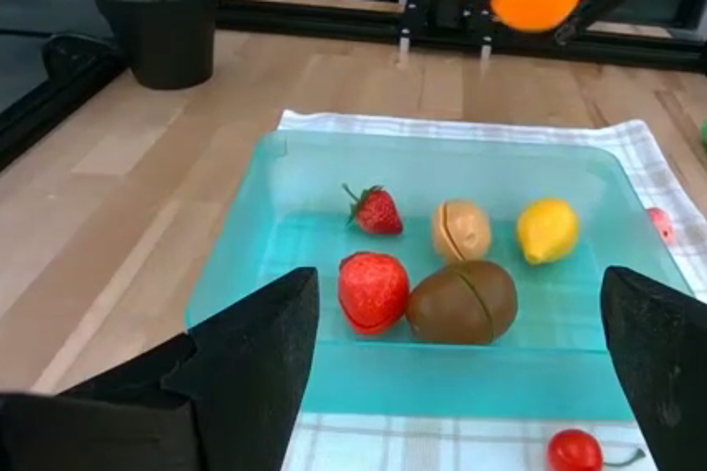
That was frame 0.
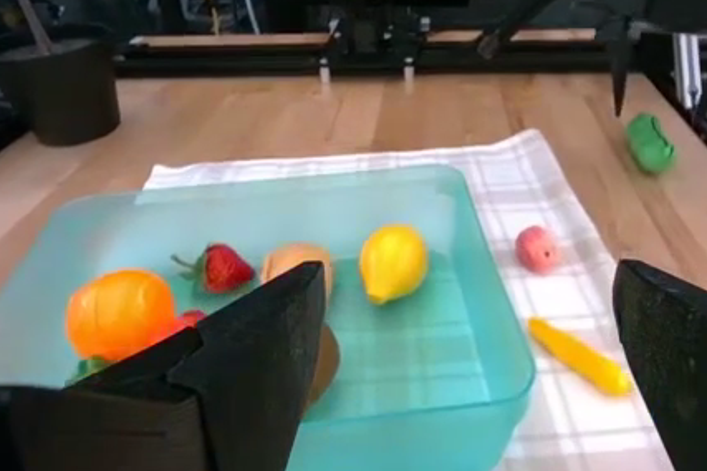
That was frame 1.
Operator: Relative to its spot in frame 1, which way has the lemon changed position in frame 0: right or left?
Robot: right
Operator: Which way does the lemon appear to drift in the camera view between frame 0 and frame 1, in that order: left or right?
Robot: left
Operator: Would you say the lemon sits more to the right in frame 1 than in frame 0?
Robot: no
